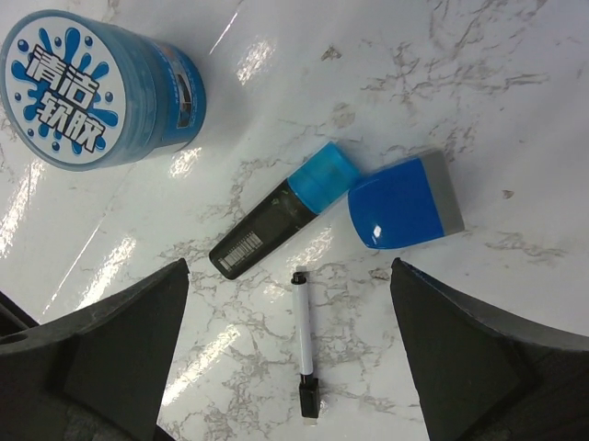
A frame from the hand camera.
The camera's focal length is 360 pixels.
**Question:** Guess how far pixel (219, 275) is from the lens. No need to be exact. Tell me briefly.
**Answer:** Looks like 9 inches.

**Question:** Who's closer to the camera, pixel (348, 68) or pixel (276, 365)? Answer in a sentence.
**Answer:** Pixel (348, 68) is closer to the camera.

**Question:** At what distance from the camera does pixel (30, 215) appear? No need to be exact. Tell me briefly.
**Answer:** Depth: 10 inches.

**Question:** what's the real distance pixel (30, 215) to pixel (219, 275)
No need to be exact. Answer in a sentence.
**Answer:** My estimate is 6 inches.

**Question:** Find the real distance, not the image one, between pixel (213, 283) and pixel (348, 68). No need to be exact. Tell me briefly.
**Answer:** Approximately 6 inches.

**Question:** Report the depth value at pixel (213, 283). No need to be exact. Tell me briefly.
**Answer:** Close to 10 inches.

